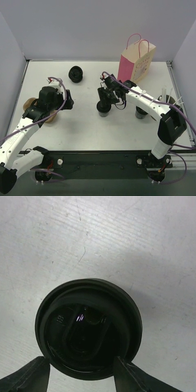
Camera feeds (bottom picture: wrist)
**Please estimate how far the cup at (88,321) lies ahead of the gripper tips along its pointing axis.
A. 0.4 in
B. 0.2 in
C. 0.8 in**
C

